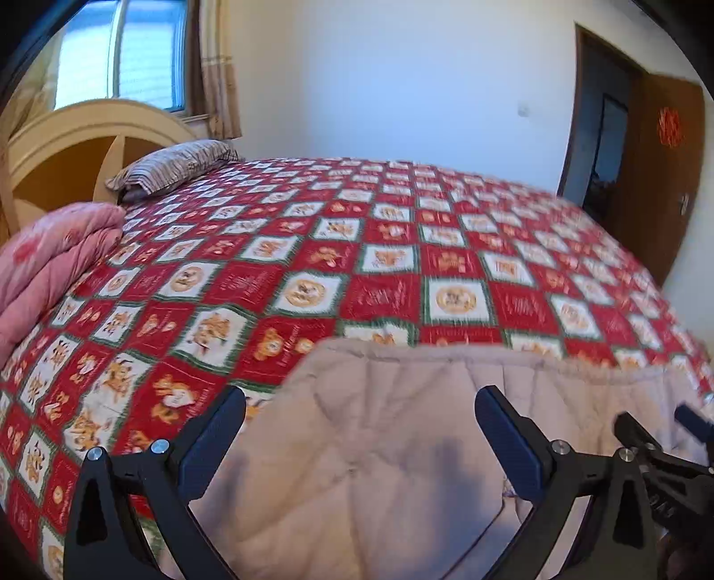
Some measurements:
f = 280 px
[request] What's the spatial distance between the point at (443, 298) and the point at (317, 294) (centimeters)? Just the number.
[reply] 15.8
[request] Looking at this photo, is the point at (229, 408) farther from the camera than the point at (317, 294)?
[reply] No
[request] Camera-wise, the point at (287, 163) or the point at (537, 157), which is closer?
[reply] point at (287, 163)
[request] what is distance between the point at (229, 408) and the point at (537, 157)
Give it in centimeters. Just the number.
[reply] 230.7
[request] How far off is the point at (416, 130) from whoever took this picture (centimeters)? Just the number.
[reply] 158.1
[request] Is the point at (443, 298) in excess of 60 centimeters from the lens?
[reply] No
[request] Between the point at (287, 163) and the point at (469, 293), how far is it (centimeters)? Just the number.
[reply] 100.5
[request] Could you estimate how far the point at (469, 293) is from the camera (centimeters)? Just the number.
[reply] 33.9
